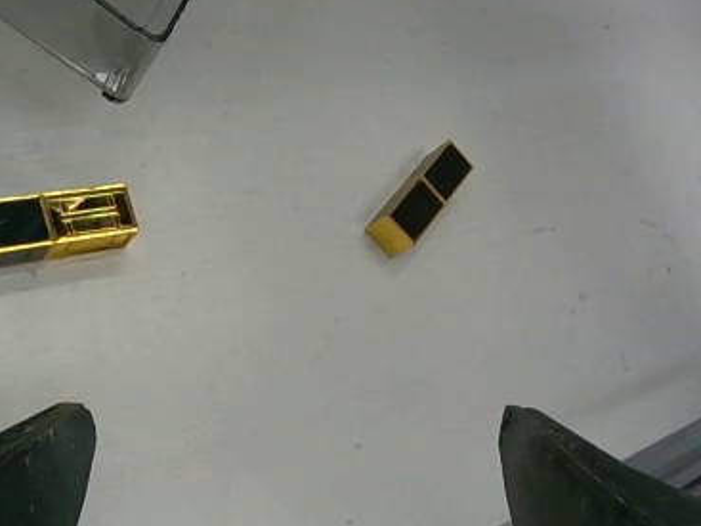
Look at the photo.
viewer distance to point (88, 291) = 32.7 cm.
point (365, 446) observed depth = 37.6 cm.
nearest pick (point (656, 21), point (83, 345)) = Point (83, 345).
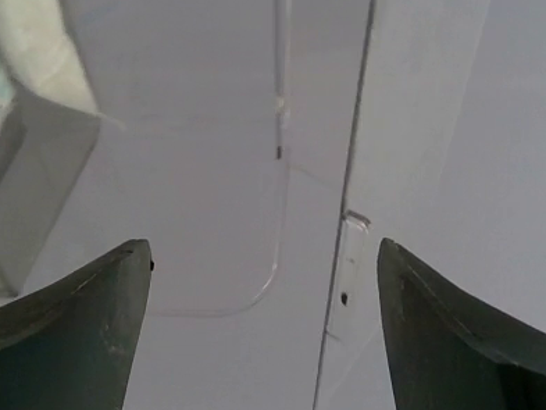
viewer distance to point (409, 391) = 11.5 cm.
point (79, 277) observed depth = 11.4 cm.
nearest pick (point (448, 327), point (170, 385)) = Point (448, 327).
